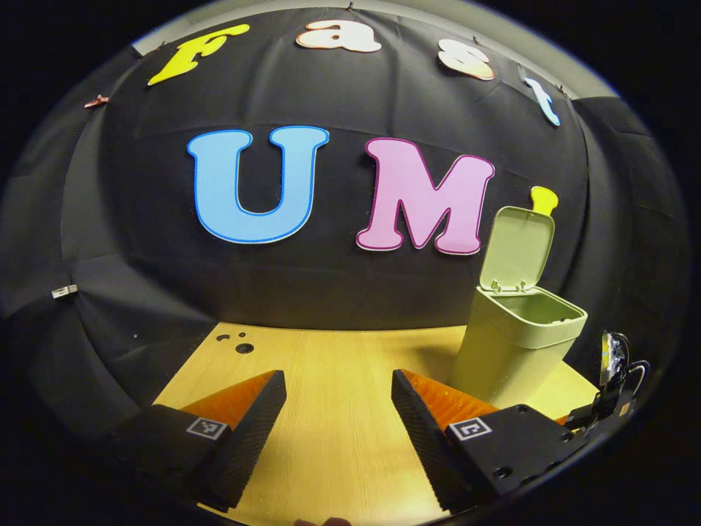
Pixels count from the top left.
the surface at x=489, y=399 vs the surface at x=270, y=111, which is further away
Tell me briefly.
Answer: The surface at x=270, y=111 is more distant.
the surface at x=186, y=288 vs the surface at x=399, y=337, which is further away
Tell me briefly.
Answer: The surface at x=399, y=337 is more distant.
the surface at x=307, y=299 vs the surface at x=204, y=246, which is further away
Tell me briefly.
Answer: The surface at x=307, y=299 is more distant.
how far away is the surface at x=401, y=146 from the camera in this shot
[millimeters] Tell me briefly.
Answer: The surface at x=401, y=146 sits about 447 mm away.
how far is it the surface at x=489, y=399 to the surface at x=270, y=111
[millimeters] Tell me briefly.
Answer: Looks like 783 mm.
